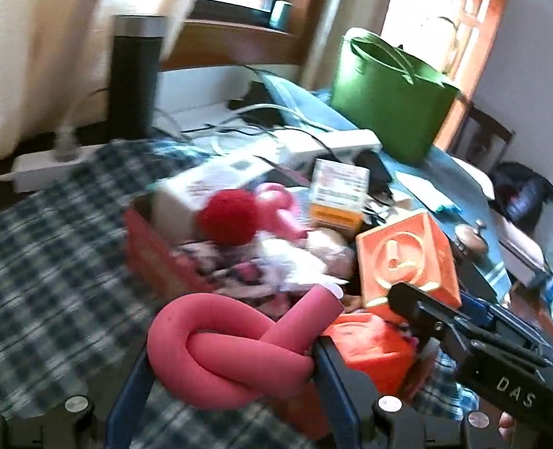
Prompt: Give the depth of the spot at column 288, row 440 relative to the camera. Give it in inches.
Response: The depth is 7.0in.

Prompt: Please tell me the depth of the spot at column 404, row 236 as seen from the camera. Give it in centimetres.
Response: I'd say 20.3cm.

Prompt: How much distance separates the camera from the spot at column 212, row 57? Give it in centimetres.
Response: It's about 69.6cm away.

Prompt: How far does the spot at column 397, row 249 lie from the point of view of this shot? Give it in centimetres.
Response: It's about 20.2cm away.

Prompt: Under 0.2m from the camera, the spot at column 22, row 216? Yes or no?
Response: no

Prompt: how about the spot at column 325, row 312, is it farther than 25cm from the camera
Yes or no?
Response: no

